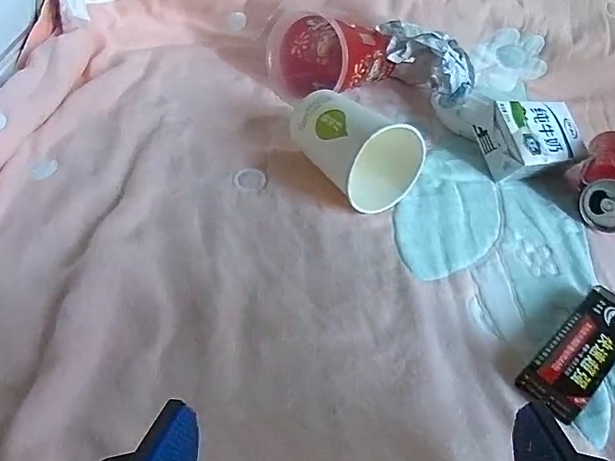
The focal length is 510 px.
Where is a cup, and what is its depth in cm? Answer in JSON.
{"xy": [373, 157], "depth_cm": 33.7}
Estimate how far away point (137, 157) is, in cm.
33.7
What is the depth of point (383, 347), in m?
0.284
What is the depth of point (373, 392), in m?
0.262
